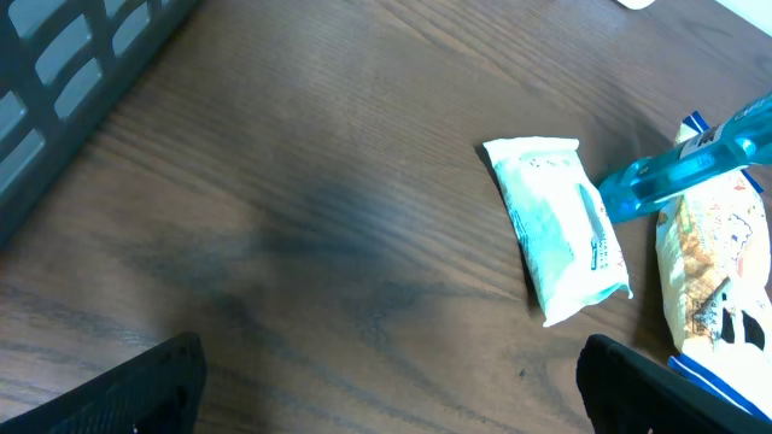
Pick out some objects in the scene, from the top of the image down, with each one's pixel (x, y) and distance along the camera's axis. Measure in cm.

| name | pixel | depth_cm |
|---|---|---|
| dark gray plastic basket | [64, 64] | 13.1 |
| blue plastic bottle | [639, 189] | 26.8 |
| white object | [563, 229] | 23.3 |
| snack bag | [713, 250] | 28.9 |

